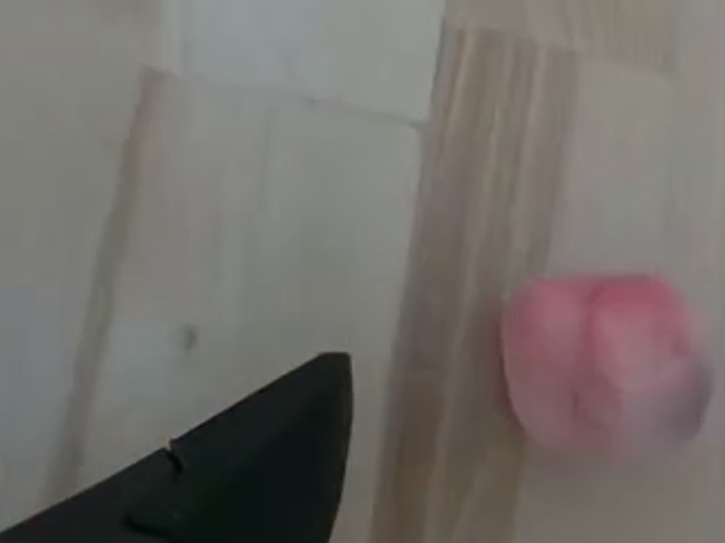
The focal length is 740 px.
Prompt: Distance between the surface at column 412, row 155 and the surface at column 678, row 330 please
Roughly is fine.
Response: 2 inches.

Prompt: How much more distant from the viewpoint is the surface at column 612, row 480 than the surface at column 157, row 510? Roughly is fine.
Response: 2 inches.

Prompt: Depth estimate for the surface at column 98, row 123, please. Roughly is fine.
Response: 5 inches.

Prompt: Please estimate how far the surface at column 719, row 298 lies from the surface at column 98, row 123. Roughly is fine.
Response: 4 inches.

